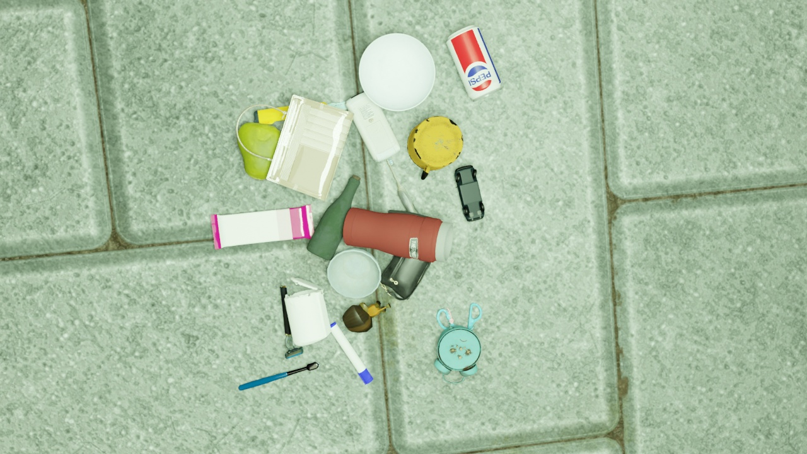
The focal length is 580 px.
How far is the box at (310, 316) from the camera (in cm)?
113.6
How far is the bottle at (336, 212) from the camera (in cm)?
114.0
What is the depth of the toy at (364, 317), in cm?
115.4
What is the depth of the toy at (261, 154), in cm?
112.0
